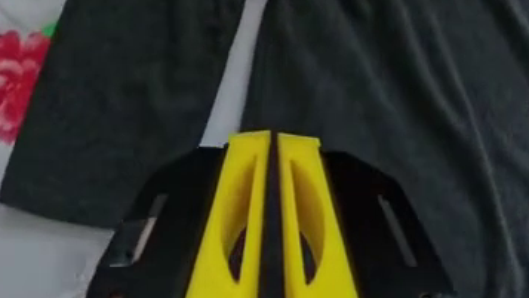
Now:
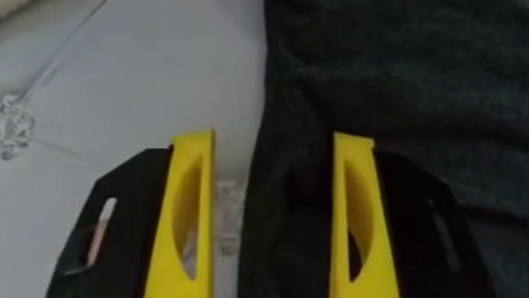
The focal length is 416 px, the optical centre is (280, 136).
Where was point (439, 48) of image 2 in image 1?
out of view
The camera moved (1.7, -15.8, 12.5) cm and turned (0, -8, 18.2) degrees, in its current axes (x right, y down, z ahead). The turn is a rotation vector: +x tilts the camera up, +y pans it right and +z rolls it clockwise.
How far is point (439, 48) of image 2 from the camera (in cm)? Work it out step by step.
Match in image 1: out of view, so can't triangulate
Depth ≈ 19.9 cm
